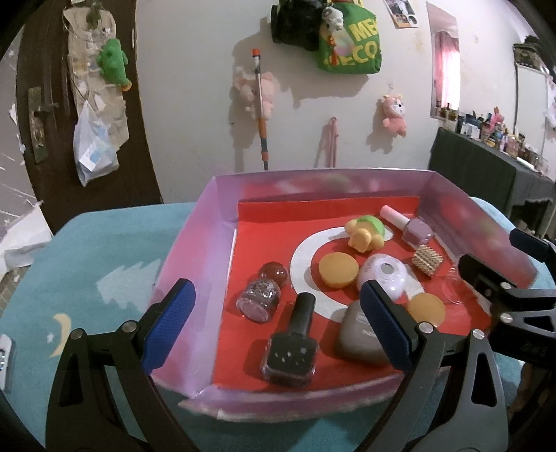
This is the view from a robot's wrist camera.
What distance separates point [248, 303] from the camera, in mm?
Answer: Approx. 152 mm
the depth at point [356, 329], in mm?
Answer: Approx. 130 mm
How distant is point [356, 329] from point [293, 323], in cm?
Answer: Approx. 4.5 cm
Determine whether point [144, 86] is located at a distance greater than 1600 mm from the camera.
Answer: No
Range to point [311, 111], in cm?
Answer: Approx. 101.7 cm
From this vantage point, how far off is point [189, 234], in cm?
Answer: Approx. 16.7 cm
